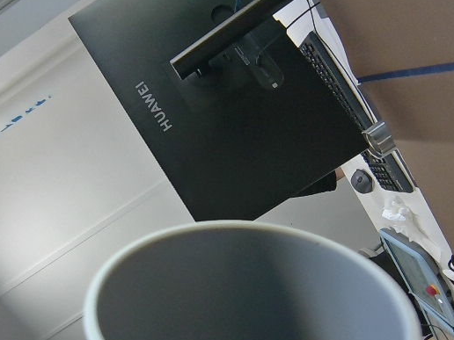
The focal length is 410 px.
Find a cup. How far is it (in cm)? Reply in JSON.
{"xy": [226, 317], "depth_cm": 14.7}
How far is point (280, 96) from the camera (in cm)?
70.6
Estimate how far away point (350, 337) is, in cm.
12.7
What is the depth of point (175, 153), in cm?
71.6
